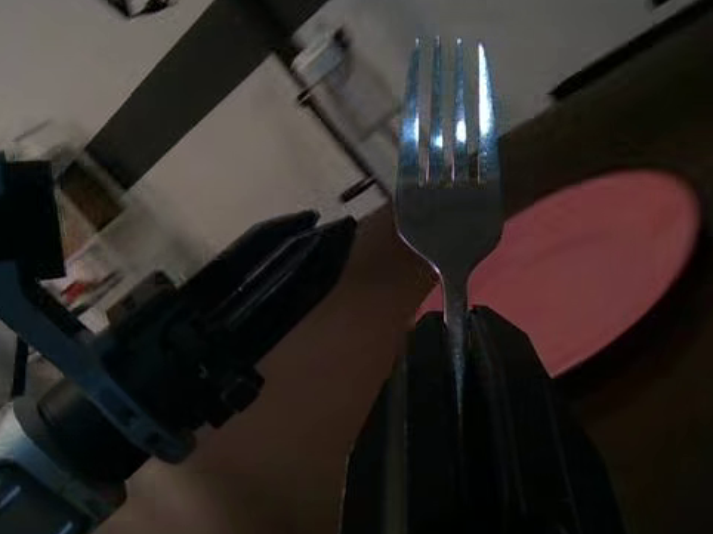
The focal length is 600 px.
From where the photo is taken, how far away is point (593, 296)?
1.121 ft

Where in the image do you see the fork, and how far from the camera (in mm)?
[450,157], 132 mm

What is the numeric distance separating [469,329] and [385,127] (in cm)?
57.4

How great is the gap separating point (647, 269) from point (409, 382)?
282mm

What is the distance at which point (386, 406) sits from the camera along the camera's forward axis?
80mm

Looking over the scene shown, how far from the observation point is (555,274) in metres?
0.394

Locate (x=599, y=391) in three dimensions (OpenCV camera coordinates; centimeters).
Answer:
(11.9, 6.1, 28.8)

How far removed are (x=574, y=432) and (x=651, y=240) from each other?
30.0 cm

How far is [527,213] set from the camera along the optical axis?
476 mm

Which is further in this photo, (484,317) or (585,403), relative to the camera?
(585,403)

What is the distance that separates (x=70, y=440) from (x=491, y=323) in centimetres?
20.5

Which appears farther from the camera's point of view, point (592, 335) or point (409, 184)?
point (592, 335)

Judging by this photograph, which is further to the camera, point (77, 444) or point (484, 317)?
point (77, 444)

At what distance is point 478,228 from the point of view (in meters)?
0.121

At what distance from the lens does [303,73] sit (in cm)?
62.6

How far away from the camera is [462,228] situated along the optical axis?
121 mm

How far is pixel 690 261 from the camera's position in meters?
0.315

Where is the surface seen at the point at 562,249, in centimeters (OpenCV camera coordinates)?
(14.4, -1.2, 41.3)
